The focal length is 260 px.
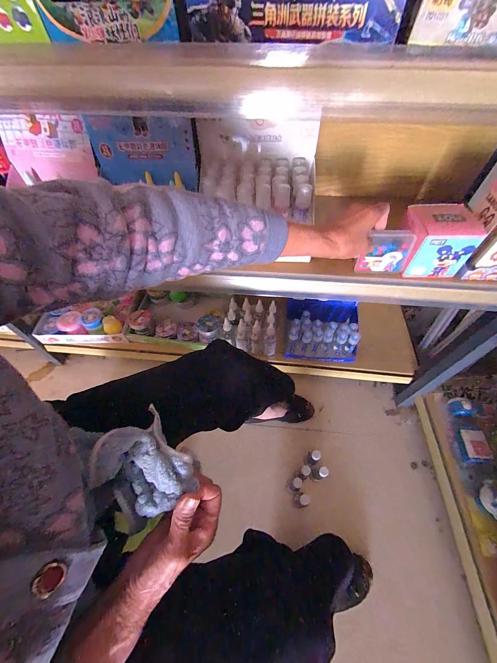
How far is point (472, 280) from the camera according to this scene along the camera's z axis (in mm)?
470

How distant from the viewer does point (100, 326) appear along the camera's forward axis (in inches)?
30.75

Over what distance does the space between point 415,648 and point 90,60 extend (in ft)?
3.66

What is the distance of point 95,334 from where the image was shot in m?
0.78

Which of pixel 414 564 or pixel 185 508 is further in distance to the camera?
pixel 414 564

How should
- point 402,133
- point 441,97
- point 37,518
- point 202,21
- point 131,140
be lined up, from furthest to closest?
point 402,133 > point 131,140 > point 202,21 > point 441,97 > point 37,518

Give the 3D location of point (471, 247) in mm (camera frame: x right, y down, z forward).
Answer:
(363, -138, 422)

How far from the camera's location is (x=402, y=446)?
0.75 m

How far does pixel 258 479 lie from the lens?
77.5 centimetres

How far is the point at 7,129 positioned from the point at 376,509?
3.927ft

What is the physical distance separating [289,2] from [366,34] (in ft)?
0.29

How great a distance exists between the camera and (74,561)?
0.683ft

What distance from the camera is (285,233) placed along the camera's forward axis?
0.32 m

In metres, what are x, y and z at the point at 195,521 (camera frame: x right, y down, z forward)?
(-0.060, 0.217, 0.296)

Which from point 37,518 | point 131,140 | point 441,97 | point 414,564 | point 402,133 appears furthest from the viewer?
point 414,564

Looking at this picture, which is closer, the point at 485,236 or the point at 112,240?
the point at 112,240

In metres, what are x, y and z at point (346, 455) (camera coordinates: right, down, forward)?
(0.293, 0.371, 0.772)

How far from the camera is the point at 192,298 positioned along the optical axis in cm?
86.6

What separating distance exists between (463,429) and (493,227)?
49.2 cm

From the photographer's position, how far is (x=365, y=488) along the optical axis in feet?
2.39

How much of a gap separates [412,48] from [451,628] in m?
0.98

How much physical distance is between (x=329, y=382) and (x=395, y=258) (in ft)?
1.57

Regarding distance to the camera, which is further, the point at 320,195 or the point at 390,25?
the point at 320,195
